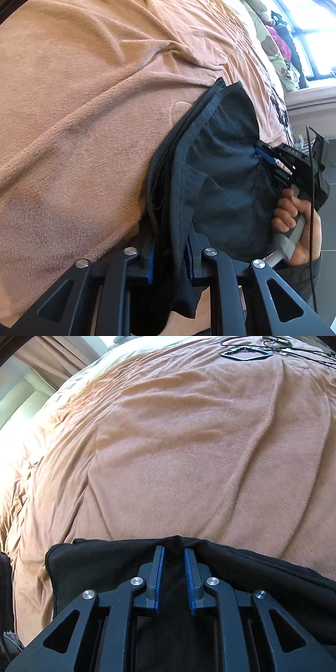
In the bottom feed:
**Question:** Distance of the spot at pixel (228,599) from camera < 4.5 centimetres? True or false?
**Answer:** False

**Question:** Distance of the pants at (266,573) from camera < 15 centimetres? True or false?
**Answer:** True

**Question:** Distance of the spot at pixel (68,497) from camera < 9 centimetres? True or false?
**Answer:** False

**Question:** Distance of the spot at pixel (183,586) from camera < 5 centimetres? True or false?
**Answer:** False

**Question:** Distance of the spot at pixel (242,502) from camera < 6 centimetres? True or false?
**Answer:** False

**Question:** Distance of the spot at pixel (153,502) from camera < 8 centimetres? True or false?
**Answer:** False

